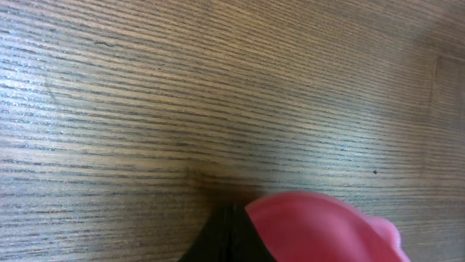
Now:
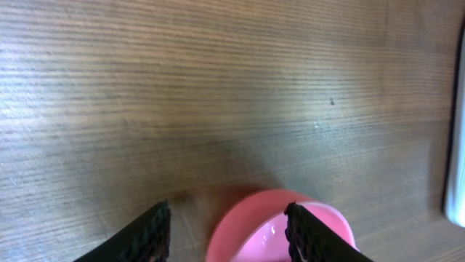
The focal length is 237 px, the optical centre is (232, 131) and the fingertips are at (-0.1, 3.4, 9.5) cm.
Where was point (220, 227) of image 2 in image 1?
out of view
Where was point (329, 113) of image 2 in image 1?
[371, 181]
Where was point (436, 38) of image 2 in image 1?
out of view
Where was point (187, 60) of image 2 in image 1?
[251, 118]
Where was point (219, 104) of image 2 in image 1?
[273, 162]
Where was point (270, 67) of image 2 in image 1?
[323, 132]
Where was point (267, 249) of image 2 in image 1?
out of view
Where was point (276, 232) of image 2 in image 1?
out of view
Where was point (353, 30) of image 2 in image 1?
[400, 105]
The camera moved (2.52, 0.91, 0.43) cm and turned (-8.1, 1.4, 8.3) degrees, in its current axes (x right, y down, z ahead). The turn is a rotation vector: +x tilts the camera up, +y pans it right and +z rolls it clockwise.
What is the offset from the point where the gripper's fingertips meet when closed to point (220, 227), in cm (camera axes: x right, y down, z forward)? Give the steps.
Match in image 1: out of view, so can't triangulate
Depth ~ 11.9 cm
Right of the camera = (x - centre x) * depth / focal length = (220 - 232) * 11.9 / 237 = -0.6 cm
Down from the camera = (y - centre y) * depth / focal length = (227 - 131) * 11.9 / 237 = 4.8 cm
From the fingertips = (right, down, depth) - fingertips = (-0.6, 4.8, 11.9) - (-0.1, 3.4, 9.5) = (-0.5, 1.4, 2.4) cm
Between the fingers? no
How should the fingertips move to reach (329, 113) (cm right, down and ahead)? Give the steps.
Match in image 1: (371, 181)
Lens distortion: small
Without the rotation = (371, 181) rotated by (8.1, -1.4, -8.3) degrees = (365, 127)
Parallax in x = 365 - 329 = 36 px
Pixels from centre = 365 - 232 = 133 px
Depth = (focal length * move right - pixels from centre * move ahead) / parallax = (237 * 2.52 - 133 * 0.43) / 36 = (597.24 - 57.19) / 36 = 540.05 / 36 = 15.0 cm
Right of the camera = (x - centre x) * depth / focal length = (329 - 232) * 15.0 / 237 = 6.1 cm
Down from the camera = (y - centre y) * depth / focal length = (113 - 131) * 15.0 / 237 = -1.1 cm
From the fingertips = (right, down, depth) - fingertips = (6.1, -1.1, 15.0) - (-0.1, 3.4, 9.5) = (6.2, -4.5, 5.5) cm
Between the fingers? no
